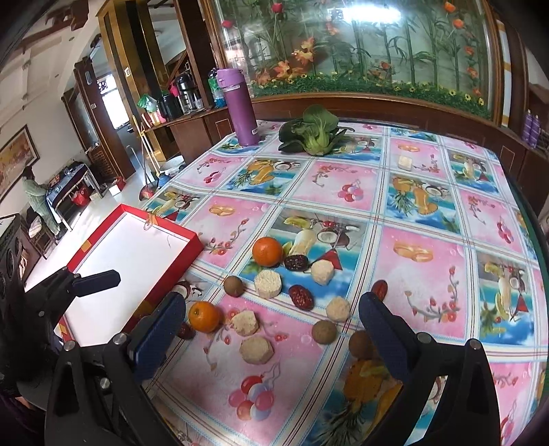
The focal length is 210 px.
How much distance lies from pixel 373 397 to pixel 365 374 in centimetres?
2.4

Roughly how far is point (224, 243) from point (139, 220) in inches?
8.42

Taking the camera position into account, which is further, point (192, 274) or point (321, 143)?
point (321, 143)

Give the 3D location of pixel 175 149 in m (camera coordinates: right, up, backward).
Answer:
(-1.023, 0.875, -1.954)

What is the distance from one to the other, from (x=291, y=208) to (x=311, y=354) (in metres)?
0.201

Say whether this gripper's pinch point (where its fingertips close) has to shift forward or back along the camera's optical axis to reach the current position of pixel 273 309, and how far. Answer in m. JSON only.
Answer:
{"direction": "forward", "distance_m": 0.073}

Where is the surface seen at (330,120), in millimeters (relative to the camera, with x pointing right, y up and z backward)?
(118, 224, -371)

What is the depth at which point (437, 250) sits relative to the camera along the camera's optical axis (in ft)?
0.653

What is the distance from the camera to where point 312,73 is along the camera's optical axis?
1.005m

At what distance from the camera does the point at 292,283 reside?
0.719 ft

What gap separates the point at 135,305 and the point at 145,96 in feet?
6.542

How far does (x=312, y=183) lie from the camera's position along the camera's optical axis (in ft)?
1.124

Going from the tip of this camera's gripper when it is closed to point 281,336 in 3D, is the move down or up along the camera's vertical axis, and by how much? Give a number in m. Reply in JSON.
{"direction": "down", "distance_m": 0.060}

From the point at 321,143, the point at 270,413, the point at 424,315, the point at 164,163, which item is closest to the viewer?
the point at 270,413

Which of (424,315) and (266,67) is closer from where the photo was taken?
(424,315)

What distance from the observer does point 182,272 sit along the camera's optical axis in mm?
255

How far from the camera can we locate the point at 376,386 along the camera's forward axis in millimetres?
125

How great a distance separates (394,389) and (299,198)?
0.281 meters

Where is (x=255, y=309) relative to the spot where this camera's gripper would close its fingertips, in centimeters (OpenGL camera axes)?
(-1.8, -4.2, -7.6)

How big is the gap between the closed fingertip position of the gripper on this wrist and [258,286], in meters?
0.081

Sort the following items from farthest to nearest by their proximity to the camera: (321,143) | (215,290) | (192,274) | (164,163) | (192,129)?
1. (164,163)
2. (192,129)
3. (321,143)
4. (192,274)
5. (215,290)

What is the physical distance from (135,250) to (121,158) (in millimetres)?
3660

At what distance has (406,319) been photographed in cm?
16.0

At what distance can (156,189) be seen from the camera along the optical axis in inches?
81.59

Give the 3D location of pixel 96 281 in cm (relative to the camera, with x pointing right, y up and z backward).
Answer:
(-16.7, -4.7, -14.5)

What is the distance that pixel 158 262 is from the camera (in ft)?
0.903

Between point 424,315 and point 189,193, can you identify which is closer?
point 424,315
